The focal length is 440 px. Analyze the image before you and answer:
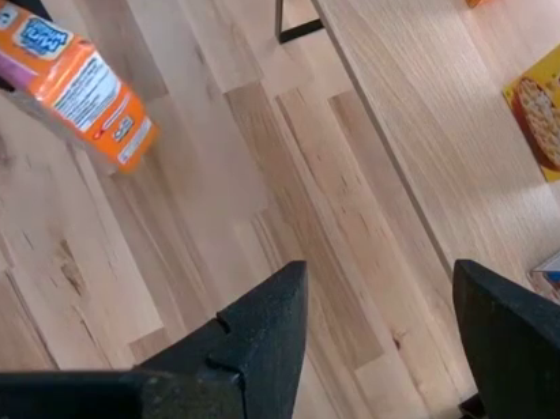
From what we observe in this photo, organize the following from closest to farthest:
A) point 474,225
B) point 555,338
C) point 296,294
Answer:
1. point 555,338
2. point 296,294
3. point 474,225

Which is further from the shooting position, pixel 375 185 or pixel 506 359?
pixel 375 185

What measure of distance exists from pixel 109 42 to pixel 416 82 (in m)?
0.300

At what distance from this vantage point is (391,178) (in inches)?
16.77

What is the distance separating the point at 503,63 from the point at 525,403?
283 mm

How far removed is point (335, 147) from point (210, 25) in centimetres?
17.1

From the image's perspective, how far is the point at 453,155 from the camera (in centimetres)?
27.8

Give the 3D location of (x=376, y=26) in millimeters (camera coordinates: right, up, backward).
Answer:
(65, 124, -289)

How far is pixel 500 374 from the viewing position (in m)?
0.076

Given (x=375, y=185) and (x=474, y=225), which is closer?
(x=474, y=225)

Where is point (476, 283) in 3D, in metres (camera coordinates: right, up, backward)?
(0.040, -0.015, -0.085)

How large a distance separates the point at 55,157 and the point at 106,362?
0.186m

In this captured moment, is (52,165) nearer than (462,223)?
No

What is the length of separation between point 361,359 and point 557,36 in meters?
0.314

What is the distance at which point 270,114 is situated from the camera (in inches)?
16.98

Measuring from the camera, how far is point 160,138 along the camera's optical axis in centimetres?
42.6

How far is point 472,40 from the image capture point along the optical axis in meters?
0.289

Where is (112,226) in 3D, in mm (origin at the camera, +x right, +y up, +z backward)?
(-146, -15, -416)

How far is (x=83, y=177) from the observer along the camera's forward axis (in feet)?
1.379

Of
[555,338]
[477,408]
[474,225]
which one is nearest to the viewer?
[555,338]

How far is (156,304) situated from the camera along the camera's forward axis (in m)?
0.408

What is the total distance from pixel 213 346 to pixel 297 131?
1.234ft

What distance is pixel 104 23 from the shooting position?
43.9 centimetres
